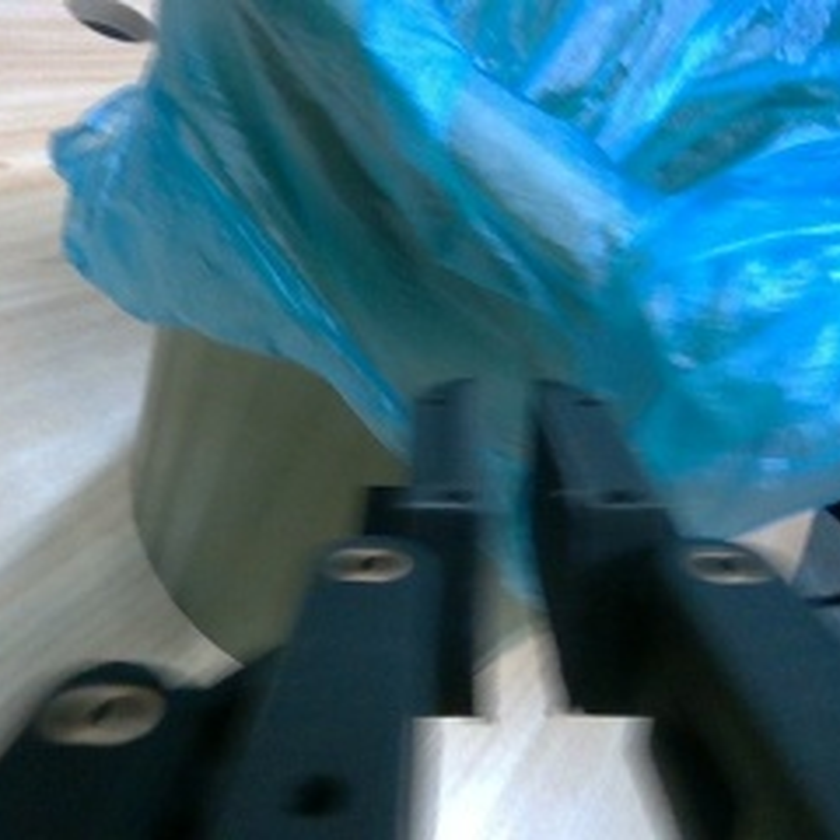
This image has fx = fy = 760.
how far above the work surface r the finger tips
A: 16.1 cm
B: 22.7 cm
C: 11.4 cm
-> A
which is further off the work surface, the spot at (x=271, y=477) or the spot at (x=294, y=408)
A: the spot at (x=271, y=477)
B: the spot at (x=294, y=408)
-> B
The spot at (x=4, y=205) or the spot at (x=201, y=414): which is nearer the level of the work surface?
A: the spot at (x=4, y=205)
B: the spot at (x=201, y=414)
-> A
